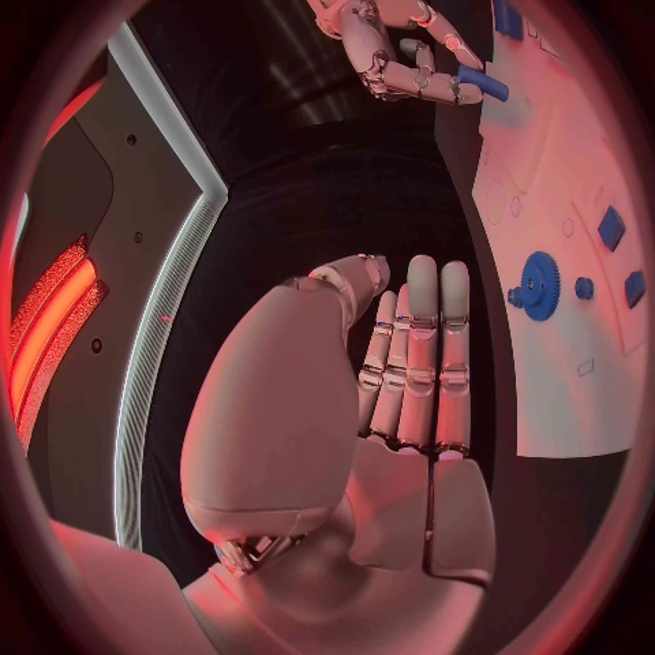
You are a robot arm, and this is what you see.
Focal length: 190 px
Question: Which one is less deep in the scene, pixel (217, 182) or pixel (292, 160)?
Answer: pixel (292, 160)

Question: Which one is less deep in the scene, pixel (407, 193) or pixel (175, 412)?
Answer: pixel (407, 193)

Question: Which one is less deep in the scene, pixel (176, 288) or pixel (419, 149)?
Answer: pixel (419, 149)

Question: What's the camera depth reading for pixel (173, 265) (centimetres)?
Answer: 112.6

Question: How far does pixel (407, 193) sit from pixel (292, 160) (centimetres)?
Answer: 93.7

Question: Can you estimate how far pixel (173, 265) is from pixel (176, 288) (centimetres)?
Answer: 16.0

